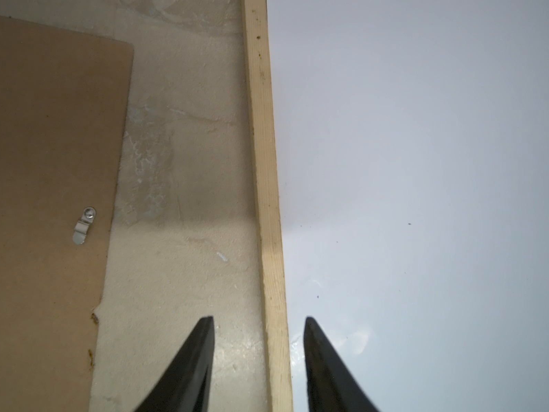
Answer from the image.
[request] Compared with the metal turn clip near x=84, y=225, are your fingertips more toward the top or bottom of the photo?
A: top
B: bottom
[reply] B
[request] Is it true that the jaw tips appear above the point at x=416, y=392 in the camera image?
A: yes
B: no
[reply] A
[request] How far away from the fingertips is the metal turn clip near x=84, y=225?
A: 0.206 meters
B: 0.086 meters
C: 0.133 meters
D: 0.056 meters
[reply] C
